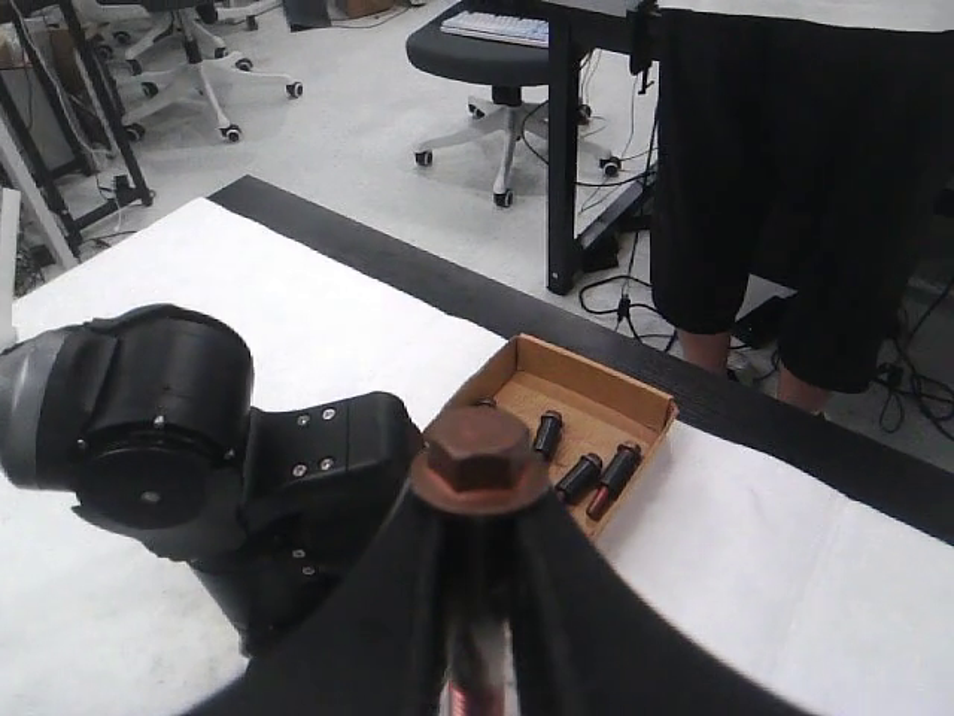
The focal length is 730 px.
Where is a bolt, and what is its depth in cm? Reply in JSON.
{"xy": [479, 448], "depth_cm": 9.9}
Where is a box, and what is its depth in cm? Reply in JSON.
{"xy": [531, 376], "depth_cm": 68.2}
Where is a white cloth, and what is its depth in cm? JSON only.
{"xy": [823, 597], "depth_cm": 51.5}
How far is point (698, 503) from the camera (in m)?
0.58
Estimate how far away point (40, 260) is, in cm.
206.3
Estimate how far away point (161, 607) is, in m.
0.54
